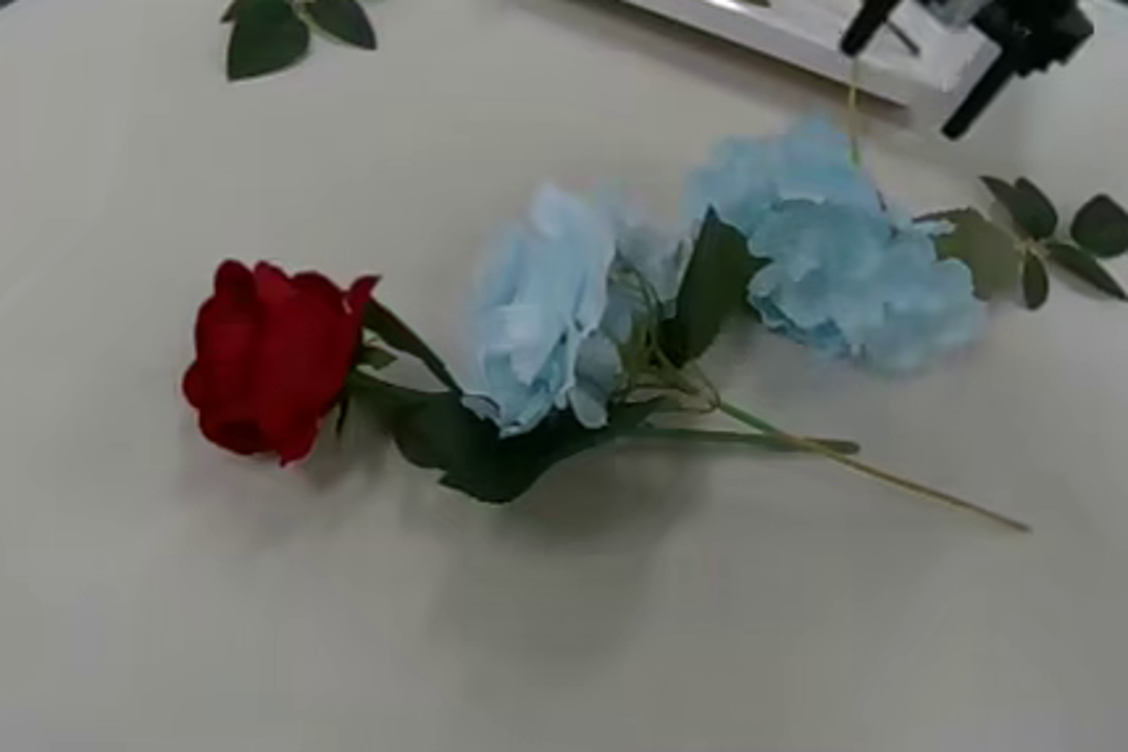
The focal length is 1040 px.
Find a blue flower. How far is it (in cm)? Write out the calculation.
Position in the image: (832, 261)
Endpoints: (716, 151), (943, 354)
Size in pixels = sqrt((943 - 716)^2 + (354 - 151)^2) = 305 px
Actual size: about 16.7 cm
Distance from the camera = focal length * actual size / size in pixels = 1040 * 16.7 / 305 = 56.9 cm
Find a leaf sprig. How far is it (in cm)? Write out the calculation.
Position in the image: (266, 22)
Endpoints: (230, 4), (374, 35)
Size in pixels = sqrt((374 - 230)^2 + (35 - 4)^2) = 147 px
Actual size: about 9.0 cm
Distance from the camera = focal length * actual size / size in pixels = 1040 * 9.0 / 147 = 63.7 cm
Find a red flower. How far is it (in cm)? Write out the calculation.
Position in the image: (266, 356)
Endpoints: (195, 333), (344, 376)
Size in pixels = sqrt((344 - 195)^2 + (376 - 333)^2) = 155 px
Actual size: about 6.4 cm
Distance from the camera = focal length * actual size / size in pixels = 1040 * 6.4 / 155 = 42.9 cm
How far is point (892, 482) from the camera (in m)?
0.51
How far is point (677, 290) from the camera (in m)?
0.50
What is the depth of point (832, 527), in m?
0.48
